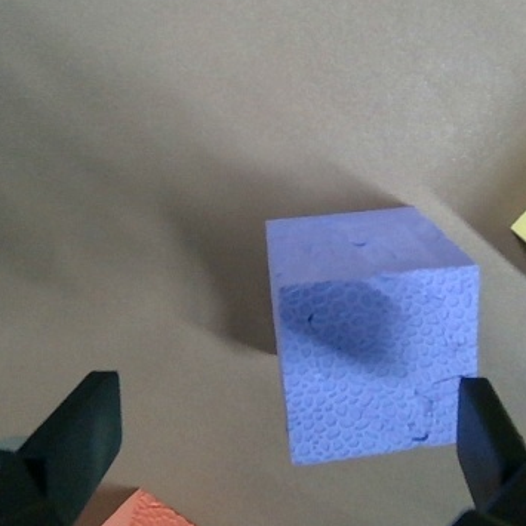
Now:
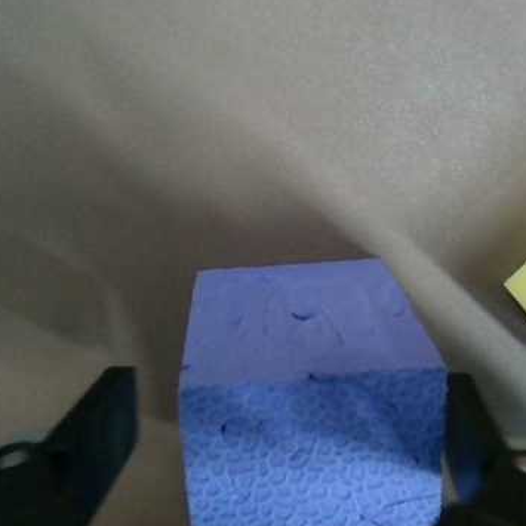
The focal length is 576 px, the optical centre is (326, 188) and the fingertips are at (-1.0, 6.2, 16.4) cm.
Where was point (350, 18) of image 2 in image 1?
[377, 13]
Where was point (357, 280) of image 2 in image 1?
[398, 220]
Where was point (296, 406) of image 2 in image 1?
[365, 298]
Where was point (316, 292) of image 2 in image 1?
[367, 229]
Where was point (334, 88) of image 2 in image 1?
[366, 69]
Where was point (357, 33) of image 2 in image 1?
[383, 25]
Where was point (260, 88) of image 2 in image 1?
[307, 72]
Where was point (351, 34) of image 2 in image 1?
[379, 26]
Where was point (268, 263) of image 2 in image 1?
[323, 213]
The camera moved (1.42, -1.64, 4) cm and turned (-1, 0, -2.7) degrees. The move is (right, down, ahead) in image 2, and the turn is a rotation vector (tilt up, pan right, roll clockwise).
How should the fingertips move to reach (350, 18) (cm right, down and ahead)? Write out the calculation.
Match in image 1: (377, 13)
Lens distortion: small
Without the rotation = (377, 13) rotated by (1, 0, 2.7) degrees = (386, 5)
Shift in x = 386 - 350 = 36 px
Pixels from centre = 386 - 326 = 60 px
Depth = (focal length × move right - pixels from centre × move ahead) / shift = (576 × 1.42 - 60 × 4) / 36 = (817.92 - 240) / 36 = 577.92 / 36 = 16.1 cm
Right of the camera = (x - centre x) × depth / focal length = (350 - 326) × 16.1 / 576 = 0.7 cm
Down from the camera = (y - centre y) × depth / focal length = (18 - 188) × 16.1 / 576 = -4.8 cm
From the fingertips = (right, down, depth) - fingertips = (0.7, -4.8, 16.1) - (-1.0, 6.2, 16.4) = (1.7, -11.0, -0.3) cm
Would closing now pinch that exact spot? no
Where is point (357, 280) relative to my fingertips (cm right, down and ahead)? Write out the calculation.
Match in image 1: (398, 220)
Lens distortion: small
Without the rotation = (398, 220) rotated by (1, 0, 2.7) degrees = (397, 213)
Shift in y = 213 - 280 = -67 px
Pixels from centre = 213 - 188 = 25 px
Depth = (focal length × move down - pixels from centre × move ahead) / shift = (576 × (-1.64) - 25 × 4) / (-67) = (-944.64 - 100) / (-67) = -1044.64 / (-67) = 15.6 cm
Right of the camera = (x - centre x) × depth / focal length = (357 - 326) × 15.6 / 576 = 0.8 cm
Down from the camera = (y - centre y) × depth / focal length = (280 - 188) × 15.6 / 576 = 2.5 cm
From the fingertips = (right, down, depth) - fingertips = (0.8, 2.5, 15.6) - (-1.0, 6.2, 16.4) = (1.8, -3.7, -0.8) cm
Would closing now pinch that exact spot? no
